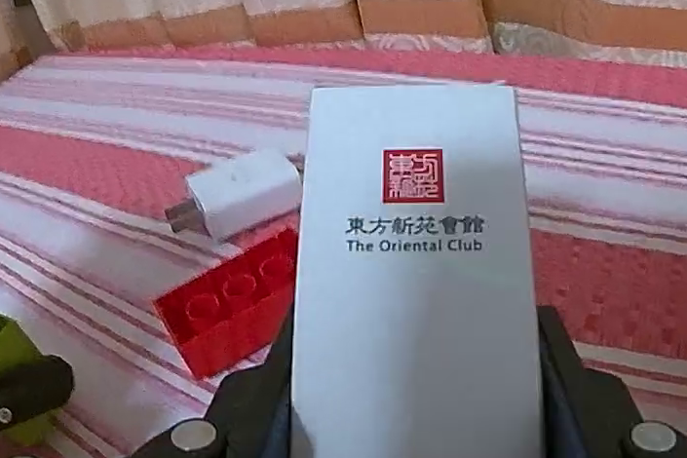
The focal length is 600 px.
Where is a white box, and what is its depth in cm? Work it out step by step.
Position in the image: (413, 324)
Opposite edges: (297, 294), (534, 297)
Span in the image = sqrt((534 - 297)^2 + (297 - 294)^2) = 237 px
Real span ≈ 4.0 cm
Depth = focal length * real span / span in the image = 600 * 4.0 / 237 = 10.1 cm
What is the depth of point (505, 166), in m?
0.107
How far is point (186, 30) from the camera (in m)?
0.476
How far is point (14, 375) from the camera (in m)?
0.152
